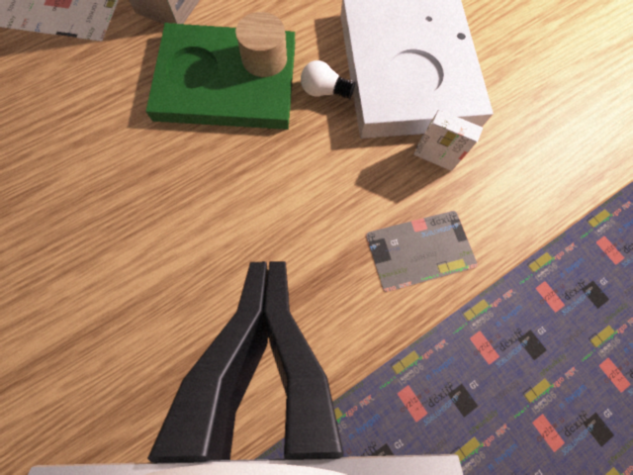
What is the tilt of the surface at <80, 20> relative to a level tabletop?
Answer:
0°
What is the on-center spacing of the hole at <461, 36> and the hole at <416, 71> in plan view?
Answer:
0.06 meters
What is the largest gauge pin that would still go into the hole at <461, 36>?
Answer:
0.01 meters
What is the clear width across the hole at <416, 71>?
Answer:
0.05 meters
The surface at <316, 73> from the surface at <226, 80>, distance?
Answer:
0.08 meters
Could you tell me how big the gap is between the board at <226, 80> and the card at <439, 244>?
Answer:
0.12 meters
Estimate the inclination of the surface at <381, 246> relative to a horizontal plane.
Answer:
0°
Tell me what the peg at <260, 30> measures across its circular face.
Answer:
0.04 meters
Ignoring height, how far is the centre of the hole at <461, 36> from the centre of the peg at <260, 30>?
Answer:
0.19 meters
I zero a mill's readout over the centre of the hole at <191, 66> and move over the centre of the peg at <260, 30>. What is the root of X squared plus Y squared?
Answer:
0.07 meters
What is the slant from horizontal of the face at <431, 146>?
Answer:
90°
